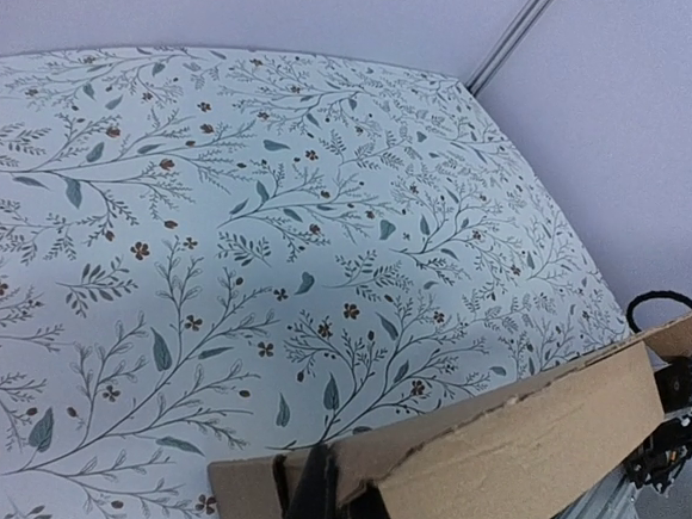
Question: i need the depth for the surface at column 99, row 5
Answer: About 14.6 inches

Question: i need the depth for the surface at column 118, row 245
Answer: About 12.2 inches

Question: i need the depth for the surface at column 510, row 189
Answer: About 25.6 inches

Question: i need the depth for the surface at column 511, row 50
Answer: About 30.4 inches

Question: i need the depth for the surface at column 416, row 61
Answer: About 29.0 inches

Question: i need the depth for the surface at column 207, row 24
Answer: About 18.9 inches

